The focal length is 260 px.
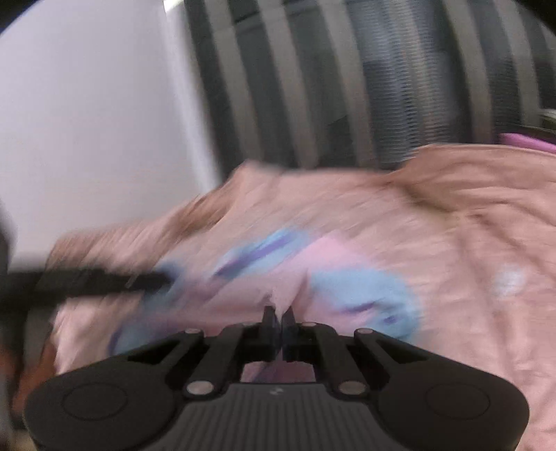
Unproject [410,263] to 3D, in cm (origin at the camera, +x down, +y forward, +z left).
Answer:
(1.3, 25.8, -14.5)

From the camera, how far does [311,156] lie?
22.03 inches

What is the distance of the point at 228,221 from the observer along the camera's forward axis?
1.686 ft

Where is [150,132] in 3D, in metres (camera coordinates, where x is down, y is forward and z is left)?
(-0.336, 0.610, 0.358)

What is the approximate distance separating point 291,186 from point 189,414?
537mm

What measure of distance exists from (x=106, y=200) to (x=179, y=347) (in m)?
0.608

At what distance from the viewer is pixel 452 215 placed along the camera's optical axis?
1.020 feet

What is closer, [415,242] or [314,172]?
[415,242]

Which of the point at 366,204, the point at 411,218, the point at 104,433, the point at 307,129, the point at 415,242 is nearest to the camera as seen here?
the point at 104,433

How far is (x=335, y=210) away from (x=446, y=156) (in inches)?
8.47

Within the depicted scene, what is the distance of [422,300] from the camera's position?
0.669ft

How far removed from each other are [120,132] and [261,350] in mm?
680

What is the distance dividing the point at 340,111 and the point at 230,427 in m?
0.616

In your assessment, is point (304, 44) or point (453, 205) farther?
point (304, 44)

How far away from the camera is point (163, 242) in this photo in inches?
17.45

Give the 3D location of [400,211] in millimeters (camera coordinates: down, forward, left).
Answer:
(-65, 382, -197)

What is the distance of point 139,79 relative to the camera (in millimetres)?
530

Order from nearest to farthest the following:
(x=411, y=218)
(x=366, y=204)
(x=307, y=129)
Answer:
(x=411, y=218), (x=366, y=204), (x=307, y=129)

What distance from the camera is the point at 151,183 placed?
0.638 m

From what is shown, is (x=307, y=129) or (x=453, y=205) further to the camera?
(x=307, y=129)

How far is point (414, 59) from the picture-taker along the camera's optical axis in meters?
0.354

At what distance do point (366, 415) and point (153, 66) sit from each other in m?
0.871

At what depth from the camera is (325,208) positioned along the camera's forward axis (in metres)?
0.460
